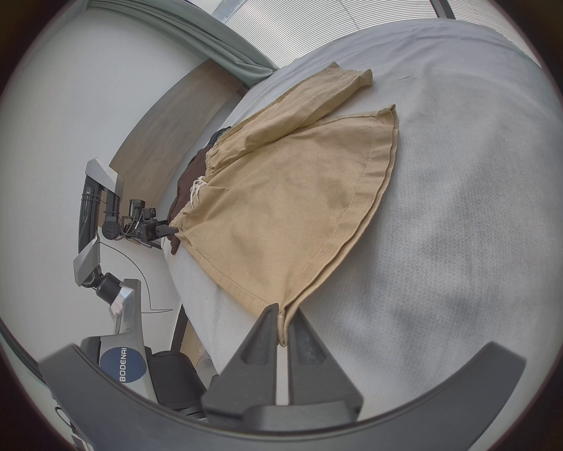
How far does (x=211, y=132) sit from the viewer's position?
3.072ft

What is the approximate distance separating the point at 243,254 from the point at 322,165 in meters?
0.134

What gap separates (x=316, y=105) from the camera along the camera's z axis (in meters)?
0.193

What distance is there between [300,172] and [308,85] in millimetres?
266

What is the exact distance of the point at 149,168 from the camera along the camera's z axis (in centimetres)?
70.3

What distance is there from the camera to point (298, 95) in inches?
10.48

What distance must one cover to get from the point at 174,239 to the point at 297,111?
0.533 metres

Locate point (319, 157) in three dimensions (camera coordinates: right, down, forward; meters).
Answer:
(0.045, -0.078, 0.163)

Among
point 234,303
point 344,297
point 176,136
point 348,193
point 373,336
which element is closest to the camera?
point 373,336

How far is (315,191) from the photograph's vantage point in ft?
0.480

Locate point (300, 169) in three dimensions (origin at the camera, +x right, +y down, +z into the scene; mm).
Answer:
(24, -66, 174)

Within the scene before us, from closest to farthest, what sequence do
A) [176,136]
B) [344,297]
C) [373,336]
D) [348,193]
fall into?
1. [373,336]
2. [344,297]
3. [348,193]
4. [176,136]

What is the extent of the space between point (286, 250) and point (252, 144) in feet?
0.712

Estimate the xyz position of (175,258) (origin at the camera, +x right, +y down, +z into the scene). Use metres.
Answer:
(-0.334, 0.106, 0.421)

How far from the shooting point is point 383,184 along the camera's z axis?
0.345ft

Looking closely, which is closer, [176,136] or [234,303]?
[234,303]

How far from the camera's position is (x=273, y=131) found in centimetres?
23.6

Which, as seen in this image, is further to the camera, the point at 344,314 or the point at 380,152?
the point at 380,152

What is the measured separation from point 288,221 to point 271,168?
3.84 inches

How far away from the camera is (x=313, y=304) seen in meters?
0.110

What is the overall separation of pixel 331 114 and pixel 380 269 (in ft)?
0.727

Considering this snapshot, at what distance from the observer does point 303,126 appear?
0.711ft

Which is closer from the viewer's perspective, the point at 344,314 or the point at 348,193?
the point at 344,314
